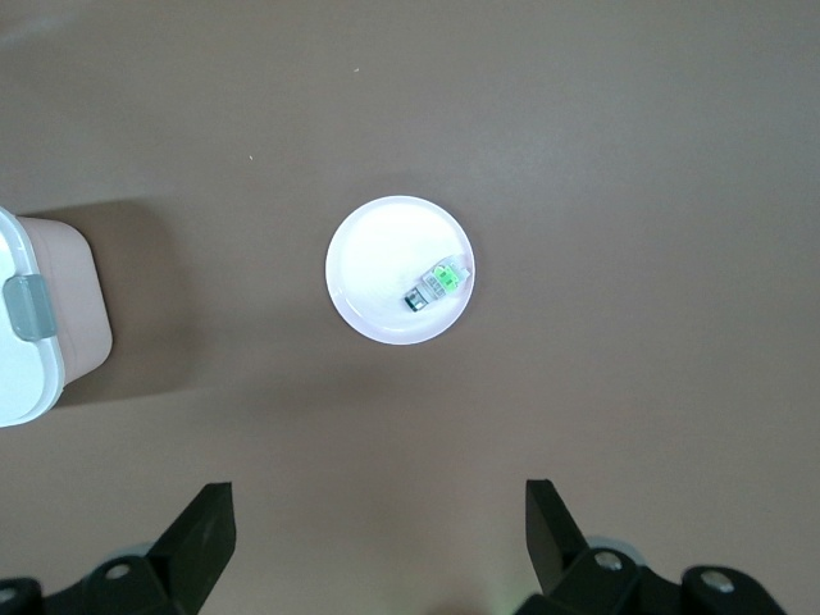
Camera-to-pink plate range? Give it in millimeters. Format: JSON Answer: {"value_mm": 619}
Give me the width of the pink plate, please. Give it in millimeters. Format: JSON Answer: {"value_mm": 183}
